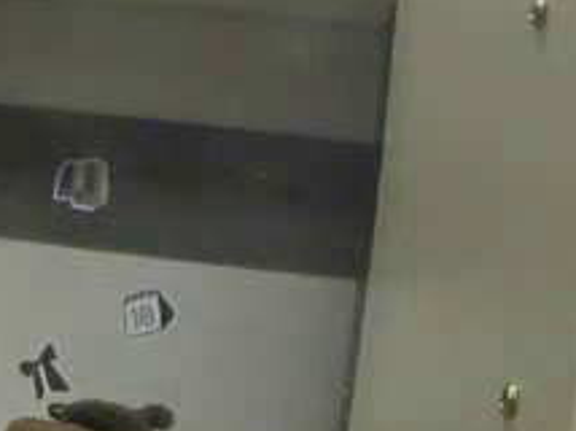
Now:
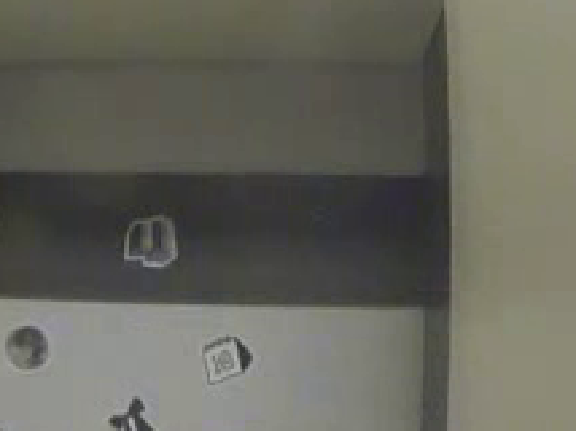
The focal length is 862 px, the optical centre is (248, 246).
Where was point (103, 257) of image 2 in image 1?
[33, 195]
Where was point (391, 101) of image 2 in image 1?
[342, 62]
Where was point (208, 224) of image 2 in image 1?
[143, 172]
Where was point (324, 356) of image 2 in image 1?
[246, 319]
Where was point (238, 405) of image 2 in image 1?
[152, 362]
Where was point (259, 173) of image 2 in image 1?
[200, 124]
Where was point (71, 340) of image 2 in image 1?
out of view
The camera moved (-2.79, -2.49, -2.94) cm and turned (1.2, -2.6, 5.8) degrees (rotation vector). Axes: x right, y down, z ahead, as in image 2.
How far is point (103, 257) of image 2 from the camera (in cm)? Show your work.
Same point in image 1: (33, 195)
Lens distortion: too large to triangulate
Depth ≈ 72.2 cm
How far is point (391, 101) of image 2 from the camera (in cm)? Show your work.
Same point in image 1: (342, 62)
Lens distortion: too large to triangulate
Depth ≈ 72.1 cm
